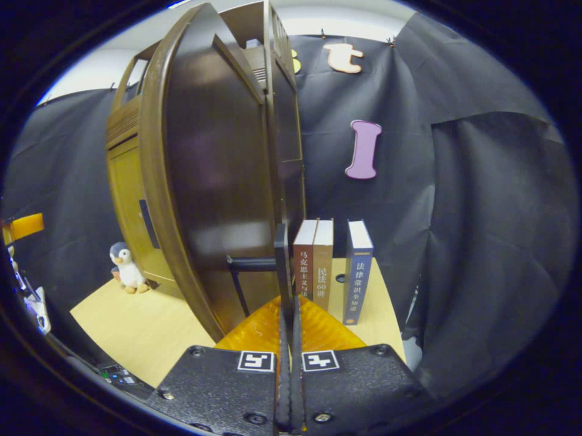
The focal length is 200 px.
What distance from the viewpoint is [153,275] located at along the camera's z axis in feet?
1.645

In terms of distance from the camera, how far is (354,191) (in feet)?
2.803

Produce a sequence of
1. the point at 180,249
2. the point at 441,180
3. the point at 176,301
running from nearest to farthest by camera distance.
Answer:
the point at 180,249, the point at 176,301, the point at 441,180

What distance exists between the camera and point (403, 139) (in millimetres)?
738

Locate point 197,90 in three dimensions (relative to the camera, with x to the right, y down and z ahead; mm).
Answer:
(-60, -95, 88)

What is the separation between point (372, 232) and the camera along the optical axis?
903 millimetres

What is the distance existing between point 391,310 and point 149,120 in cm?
62.5

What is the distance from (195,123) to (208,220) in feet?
0.244

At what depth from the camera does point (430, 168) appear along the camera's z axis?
73.5 centimetres

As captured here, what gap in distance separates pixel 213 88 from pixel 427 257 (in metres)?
1.070

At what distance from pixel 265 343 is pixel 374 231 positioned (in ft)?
3.042

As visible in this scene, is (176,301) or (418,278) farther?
(418,278)

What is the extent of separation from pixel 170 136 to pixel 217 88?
74 millimetres

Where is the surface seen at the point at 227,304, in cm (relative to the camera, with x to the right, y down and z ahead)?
(-5.0, 7.8, 13.4)

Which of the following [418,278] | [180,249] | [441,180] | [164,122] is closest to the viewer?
[164,122]

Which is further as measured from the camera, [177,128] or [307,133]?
[307,133]

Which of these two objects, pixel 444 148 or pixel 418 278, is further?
pixel 418 278

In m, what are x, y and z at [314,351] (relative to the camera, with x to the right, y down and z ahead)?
(0.011, 0.069, 0.068)

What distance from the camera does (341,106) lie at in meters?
0.734

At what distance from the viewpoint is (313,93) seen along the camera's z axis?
72.1cm

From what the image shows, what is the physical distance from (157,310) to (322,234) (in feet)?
1.918

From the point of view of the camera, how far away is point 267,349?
0.071 m

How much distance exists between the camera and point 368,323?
1.361 feet
